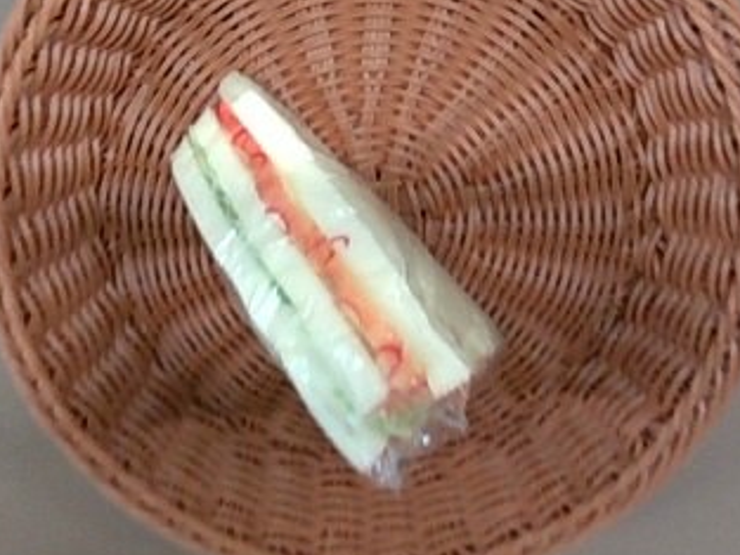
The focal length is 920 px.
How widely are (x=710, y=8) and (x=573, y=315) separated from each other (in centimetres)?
13.1

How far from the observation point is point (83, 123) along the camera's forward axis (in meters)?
0.350

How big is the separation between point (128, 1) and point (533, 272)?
0.612ft

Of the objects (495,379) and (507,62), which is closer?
(507,62)

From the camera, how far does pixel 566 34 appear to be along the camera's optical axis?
1.144 feet

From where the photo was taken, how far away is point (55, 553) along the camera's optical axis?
427 millimetres

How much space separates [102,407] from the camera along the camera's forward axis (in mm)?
363

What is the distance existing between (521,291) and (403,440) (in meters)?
0.125

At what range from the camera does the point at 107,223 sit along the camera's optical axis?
374 millimetres

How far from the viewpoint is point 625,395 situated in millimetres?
367

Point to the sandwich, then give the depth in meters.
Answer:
(327,272), 0.292 meters

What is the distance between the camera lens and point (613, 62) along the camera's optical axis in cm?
35.2

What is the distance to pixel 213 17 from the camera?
1.147 ft

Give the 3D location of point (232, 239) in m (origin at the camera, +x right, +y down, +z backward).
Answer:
(-0.048, -0.013, -0.318)

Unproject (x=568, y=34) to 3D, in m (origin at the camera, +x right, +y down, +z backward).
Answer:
(0.075, -0.092, -0.349)

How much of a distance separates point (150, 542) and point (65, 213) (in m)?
0.165

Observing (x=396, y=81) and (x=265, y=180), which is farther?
(x=396, y=81)

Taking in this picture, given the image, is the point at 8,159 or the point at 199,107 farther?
the point at 199,107
